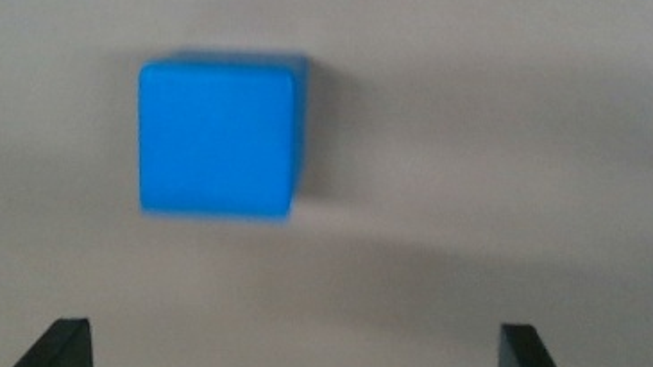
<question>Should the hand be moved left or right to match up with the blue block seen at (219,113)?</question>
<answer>Left.</answer>
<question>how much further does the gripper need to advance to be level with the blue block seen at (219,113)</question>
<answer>Approx. 0.062m.</answer>
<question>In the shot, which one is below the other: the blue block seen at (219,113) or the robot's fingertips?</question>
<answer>The robot's fingertips.</answer>
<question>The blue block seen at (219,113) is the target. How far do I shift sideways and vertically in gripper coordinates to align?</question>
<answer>0.029m left / 0.045m up.</answer>
